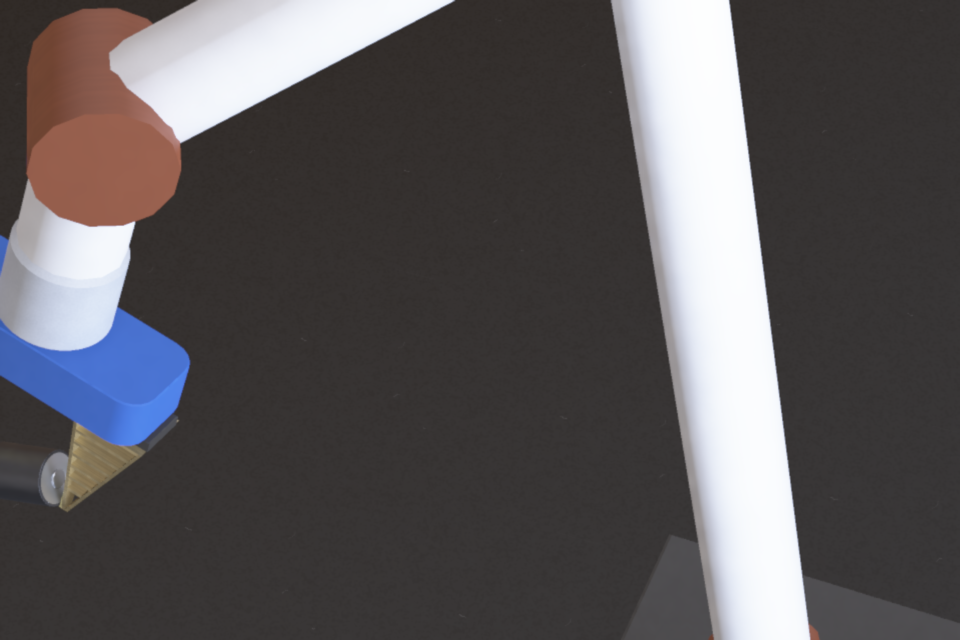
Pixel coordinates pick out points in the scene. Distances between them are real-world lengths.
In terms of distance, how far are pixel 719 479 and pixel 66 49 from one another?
1.228 feet

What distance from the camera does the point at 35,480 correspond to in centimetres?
144.1

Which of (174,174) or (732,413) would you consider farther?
(732,413)

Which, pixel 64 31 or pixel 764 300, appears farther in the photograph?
pixel 764 300

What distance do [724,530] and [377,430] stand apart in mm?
1489

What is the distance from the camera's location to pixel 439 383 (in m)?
3.027

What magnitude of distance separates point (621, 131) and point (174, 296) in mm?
512

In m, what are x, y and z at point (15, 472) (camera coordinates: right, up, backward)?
(-0.209, -0.069, -1.446)

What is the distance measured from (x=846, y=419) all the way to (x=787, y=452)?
74 millimetres

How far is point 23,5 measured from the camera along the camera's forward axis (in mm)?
3405

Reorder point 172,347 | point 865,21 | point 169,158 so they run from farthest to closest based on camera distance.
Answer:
point 865,21, point 172,347, point 169,158

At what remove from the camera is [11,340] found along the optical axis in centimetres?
138.2

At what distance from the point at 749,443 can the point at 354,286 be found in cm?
167.5

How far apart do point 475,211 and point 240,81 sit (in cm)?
191.8

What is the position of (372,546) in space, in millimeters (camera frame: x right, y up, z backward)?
(-96, -203, -2877)

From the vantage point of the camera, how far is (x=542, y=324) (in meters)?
3.090

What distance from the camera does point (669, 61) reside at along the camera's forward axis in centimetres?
129.9

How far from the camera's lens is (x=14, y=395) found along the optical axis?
2.993 meters

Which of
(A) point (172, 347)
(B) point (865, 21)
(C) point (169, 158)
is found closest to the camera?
(C) point (169, 158)

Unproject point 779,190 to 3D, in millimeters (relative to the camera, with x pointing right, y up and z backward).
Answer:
(302, 131, -3242)

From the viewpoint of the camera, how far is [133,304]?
308.7 centimetres

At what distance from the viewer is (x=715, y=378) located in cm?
143.1

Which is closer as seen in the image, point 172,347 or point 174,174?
point 174,174
